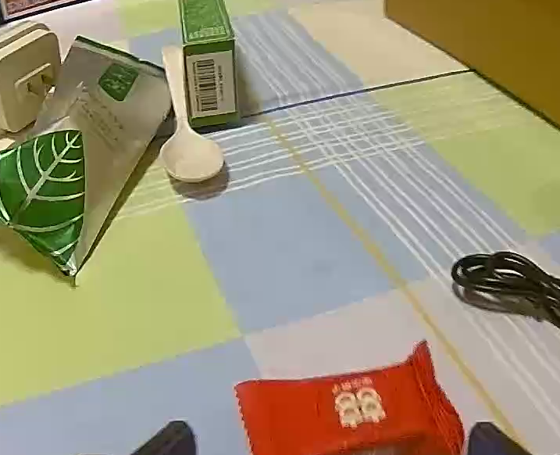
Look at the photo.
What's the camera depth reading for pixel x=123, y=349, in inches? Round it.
About 9 inches
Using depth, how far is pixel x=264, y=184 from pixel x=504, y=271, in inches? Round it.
About 5 inches
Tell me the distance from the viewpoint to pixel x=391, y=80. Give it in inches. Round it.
About 15 inches
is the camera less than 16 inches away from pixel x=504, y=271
Yes
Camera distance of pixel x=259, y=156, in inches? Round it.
About 13 inches
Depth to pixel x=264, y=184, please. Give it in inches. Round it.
About 12 inches
